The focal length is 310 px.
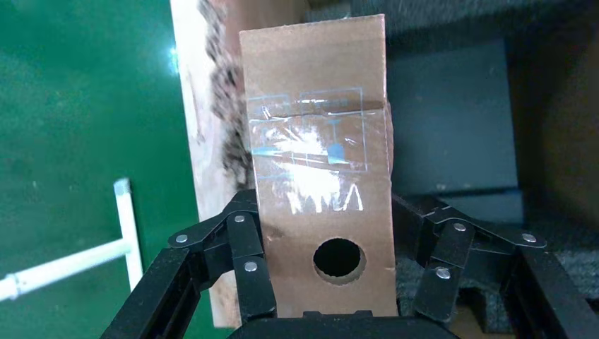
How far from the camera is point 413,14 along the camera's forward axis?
30.5cm

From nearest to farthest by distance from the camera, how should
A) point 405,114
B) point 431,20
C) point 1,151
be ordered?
point 431,20, point 405,114, point 1,151

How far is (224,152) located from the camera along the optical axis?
21.3cm

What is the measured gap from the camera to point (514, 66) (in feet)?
1.146

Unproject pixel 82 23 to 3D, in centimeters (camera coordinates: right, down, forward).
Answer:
(-30.8, -21.2, 43.0)

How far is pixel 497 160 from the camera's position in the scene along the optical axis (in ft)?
1.203

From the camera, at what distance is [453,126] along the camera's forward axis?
37.6 centimetres

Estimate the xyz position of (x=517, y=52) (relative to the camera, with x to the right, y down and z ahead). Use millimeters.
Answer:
(245, -136, 343)

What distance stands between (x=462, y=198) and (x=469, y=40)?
0.184m

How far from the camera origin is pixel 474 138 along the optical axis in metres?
0.371

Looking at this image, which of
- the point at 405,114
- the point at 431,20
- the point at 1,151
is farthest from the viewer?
the point at 1,151

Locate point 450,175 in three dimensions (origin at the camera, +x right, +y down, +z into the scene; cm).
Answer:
(18.7, 0.3, 38.2)

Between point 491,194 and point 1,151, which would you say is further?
point 1,151

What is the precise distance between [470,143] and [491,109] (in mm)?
45

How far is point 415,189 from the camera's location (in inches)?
15.54

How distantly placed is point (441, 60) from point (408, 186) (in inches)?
6.24

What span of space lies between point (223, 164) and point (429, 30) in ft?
0.845

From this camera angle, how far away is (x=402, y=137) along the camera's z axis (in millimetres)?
393

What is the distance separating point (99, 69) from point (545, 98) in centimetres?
56.4

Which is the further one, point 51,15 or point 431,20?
point 51,15

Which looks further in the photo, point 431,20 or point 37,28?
point 37,28

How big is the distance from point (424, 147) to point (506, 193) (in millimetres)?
110

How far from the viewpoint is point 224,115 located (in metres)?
0.212
